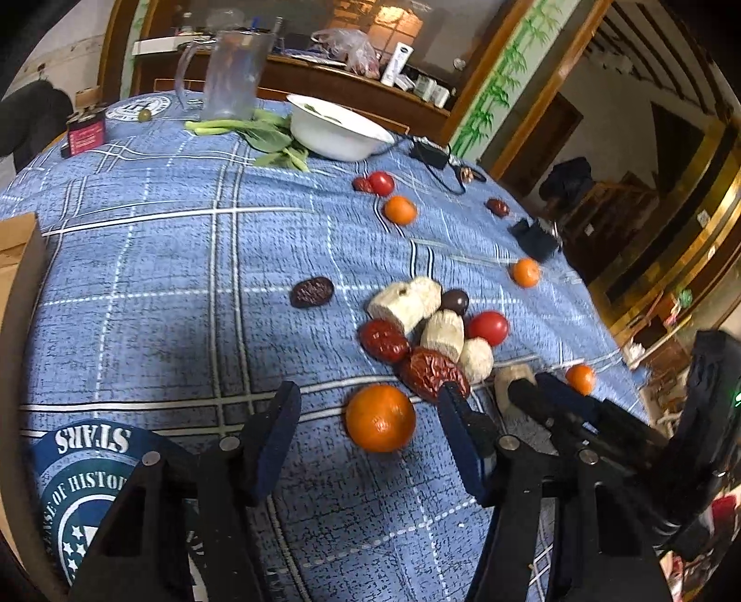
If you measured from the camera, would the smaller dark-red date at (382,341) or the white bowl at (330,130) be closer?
the smaller dark-red date

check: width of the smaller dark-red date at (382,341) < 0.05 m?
yes

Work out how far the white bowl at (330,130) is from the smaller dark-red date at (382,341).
0.246 m

